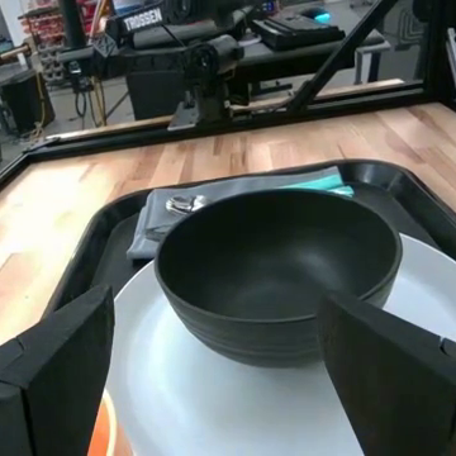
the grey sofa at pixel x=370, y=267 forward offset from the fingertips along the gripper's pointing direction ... Not found
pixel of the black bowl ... x=276, y=266
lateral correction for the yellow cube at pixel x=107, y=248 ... No yellow cube in this image
